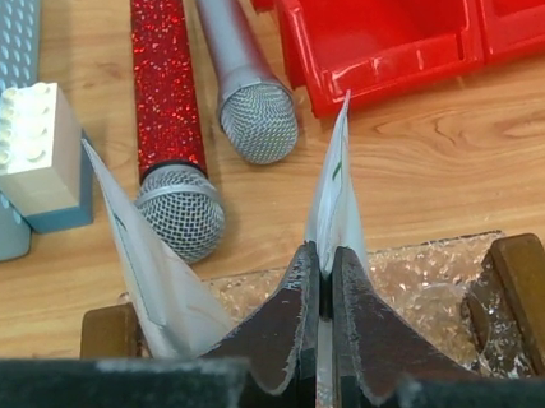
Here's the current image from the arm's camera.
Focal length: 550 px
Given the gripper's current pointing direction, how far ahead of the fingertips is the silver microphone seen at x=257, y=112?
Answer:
Measured along the approach axis, the fingertips are short of the silver microphone seen at x=257, y=112 by 15.8cm.
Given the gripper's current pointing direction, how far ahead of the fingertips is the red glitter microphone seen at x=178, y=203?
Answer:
Measured along the approach axis, the fingertips are short of the red glitter microphone seen at x=178, y=203 by 9.3cm.
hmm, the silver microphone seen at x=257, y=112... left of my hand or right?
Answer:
To center on the silver microphone seen at x=257, y=112, the arm must translate left.
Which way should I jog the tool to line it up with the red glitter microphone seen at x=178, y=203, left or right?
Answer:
To center on the red glitter microphone seen at x=178, y=203, the arm must translate left.
